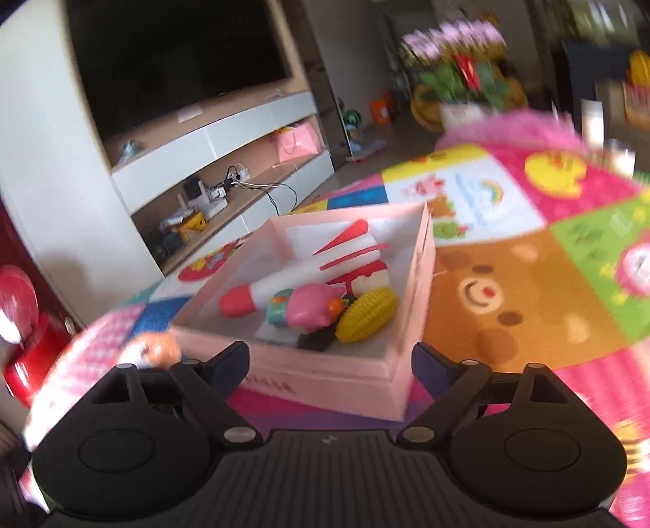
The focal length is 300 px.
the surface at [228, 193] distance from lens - 181 centimeters
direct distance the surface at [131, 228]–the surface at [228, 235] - 54 centimeters
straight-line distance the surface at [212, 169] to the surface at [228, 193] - 19 centimeters
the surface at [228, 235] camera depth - 150 centimeters
